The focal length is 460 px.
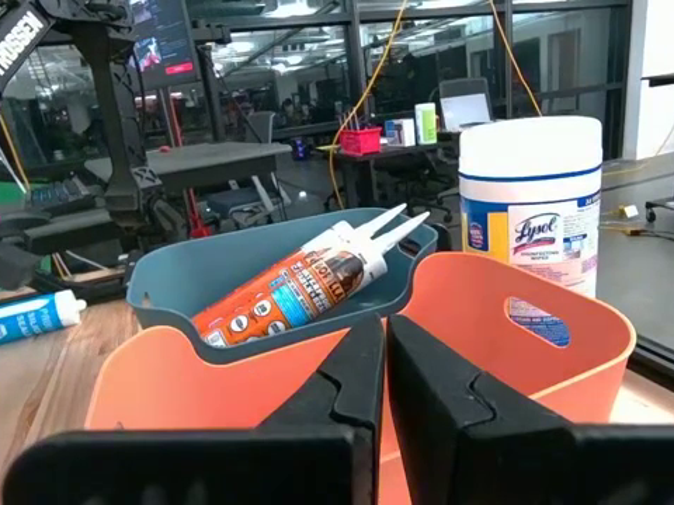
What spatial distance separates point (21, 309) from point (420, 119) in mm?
2738

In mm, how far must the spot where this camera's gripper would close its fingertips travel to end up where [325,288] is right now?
310

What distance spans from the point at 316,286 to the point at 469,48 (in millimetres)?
4707

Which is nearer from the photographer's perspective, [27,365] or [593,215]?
[593,215]

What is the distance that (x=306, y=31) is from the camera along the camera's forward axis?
4.048 m

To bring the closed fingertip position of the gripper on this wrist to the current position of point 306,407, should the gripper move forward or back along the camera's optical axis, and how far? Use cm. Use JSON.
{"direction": "back", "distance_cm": 4.6}

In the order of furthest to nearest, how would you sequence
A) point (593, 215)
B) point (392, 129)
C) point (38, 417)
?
point (392, 129), point (38, 417), point (593, 215)

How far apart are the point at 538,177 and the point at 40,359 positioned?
0.605m

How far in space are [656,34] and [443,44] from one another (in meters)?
2.450

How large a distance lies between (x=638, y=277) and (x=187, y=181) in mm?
2683

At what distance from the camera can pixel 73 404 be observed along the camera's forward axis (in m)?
0.463

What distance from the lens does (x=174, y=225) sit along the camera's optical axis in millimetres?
703

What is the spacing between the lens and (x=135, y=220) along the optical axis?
0.661 meters

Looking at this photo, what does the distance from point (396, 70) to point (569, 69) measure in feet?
6.992

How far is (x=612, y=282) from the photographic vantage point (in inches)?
105.07

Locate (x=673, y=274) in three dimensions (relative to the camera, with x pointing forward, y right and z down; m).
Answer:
(2.665, 2.002, 0.129)

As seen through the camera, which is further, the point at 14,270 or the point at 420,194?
the point at 420,194

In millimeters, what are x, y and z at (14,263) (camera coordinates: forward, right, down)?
(490, -346, 11)

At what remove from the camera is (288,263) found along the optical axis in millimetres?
462

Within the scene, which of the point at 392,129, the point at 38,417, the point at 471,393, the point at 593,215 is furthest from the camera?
the point at 392,129

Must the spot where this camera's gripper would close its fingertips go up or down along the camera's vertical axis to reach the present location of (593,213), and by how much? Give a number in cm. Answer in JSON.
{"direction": "up", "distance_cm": 5.0}

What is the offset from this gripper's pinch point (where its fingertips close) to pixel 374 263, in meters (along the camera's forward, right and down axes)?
(0.324, 0.024, -0.009)

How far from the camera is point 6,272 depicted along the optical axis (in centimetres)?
48.7

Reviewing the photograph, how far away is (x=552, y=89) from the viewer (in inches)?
196.32

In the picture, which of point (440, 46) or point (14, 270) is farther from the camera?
point (440, 46)

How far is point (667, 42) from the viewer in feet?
15.822

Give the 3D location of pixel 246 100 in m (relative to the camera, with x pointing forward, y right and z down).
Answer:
(4.076, -0.806, -1.358)
